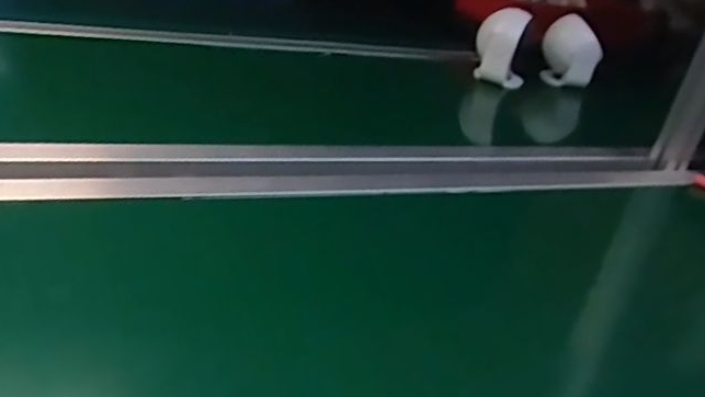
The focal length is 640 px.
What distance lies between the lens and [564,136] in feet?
4.552

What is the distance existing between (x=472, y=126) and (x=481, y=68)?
0.382 ft

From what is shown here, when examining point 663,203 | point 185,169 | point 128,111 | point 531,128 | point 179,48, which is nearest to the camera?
point 185,169

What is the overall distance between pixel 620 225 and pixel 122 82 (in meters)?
1.693

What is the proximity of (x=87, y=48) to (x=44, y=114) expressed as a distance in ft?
1.146

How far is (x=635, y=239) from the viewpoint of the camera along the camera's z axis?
1183mm

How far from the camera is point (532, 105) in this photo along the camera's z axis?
138.5cm

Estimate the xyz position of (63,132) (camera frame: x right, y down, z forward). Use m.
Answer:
(-1.072, -0.246, 2.371)

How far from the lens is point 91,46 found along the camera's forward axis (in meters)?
2.160

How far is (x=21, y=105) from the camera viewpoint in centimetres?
231.7

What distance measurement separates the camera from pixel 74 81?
2.254m

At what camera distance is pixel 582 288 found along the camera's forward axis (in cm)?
143.1

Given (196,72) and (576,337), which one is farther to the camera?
(196,72)

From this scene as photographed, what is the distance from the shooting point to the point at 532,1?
5.216 feet

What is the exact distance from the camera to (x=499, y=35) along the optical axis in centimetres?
124.0

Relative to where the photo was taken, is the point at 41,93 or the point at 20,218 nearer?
the point at 20,218

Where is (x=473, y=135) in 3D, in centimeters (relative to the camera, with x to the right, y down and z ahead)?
(24.1, -12.6, 128.3)

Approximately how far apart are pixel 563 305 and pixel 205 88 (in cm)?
128.7

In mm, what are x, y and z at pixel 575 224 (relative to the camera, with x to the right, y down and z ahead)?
(445, 51, 1284)

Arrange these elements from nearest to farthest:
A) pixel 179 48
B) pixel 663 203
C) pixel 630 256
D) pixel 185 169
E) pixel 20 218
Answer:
pixel 185 169 → pixel 20 218 → pixel 663 203 → pixel 630 256 → pixel 179 48

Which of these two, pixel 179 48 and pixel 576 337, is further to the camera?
pixel 179 48

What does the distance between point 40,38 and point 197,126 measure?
2.039 ft

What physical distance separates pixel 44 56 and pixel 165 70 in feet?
1.524
